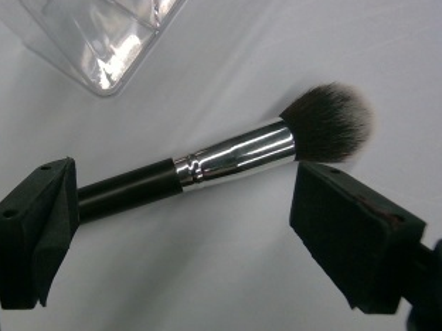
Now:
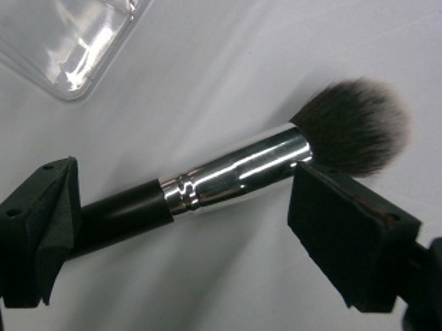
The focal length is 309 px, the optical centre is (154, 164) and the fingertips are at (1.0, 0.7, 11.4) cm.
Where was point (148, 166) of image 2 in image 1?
[164, 148]
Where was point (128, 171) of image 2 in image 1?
[147, 152]
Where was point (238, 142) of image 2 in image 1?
[238, 131]
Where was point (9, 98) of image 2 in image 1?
[56, 92]
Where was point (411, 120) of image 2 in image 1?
[374, 115]
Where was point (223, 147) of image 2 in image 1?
[226, 135]
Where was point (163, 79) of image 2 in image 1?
[180, 81]
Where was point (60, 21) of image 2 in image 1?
[97, 32]
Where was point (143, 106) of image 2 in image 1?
[163, 102]
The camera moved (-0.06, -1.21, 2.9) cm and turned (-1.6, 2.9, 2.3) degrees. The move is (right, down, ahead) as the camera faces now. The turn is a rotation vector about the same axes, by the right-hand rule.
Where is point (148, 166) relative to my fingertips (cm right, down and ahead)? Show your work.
Same point in image 1: (164, 148)
Lens distortion: small
With the camera's turn undone = (164, 148) rotated by (1.6, -2.9, -2.3) degrees = (148, 139)
Disparity in y = 139 - 166 = -27 px
Pixels from centre = 139 - 164 = -25 px
Depth = (focal length * move down - pixels from centre * move ahead) / disparity = (309 * (-1.21) - (-25) * 2.9) / (-27) = (-373.89 - (-72.5)) / (-27) = -301.39 / (-27) = 11.2 cm
Right of the camera = (x - centre x) * depth / focal length = (148 - 154) * 11.2 / 309 = -0.2 cm
Down from the camera = (y - centre y) * depth / focal length = (166 - 164) * 11.2 / 309 = 0.1 cm
From the fingertips = (right, down, depth) - fingertips = (-0.2, 0.1, 11.2) - (1.0, 0.7, 11.4) = (-1.2, -0.6, -0.2) cm
Between the fingers? yes
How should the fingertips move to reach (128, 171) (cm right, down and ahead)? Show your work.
Same point in image 1: (147, 152)
Lens distortion: small
With the camera's turn undone = (147, 152) rotated by (1.6, -2.9, -2.3) degrees = (131, 144)
Disparity in y = 144 - 171 = -27 px
Pixels from centre = 144 - 164 = -20 px
Depth = (focal length * move down - pixels from centre * move ahead) / disparity = (309 * (-1.21) - (-20) * 2.9) / (-27) = (-373.89 - (-58)) / (-27) = -315.89 / (-27) = 11.7 cm
Right of the camera = (x - centre x) * depth / focal length = (128 - 154) * 11.7 / 309 = -1.0 cm
Down from the camera = (y - centre y) * depth / focal length = (171 - 164) * 11.7 / 309 = 0.3 cm
From the fingertips = (right, down, depth) - fingertips = (-1.0, 0.3, 11.7) - (1.0, 0.7, 11.4) = (-2.0, -0.4, 0.3) cm
Between the fingers? yes
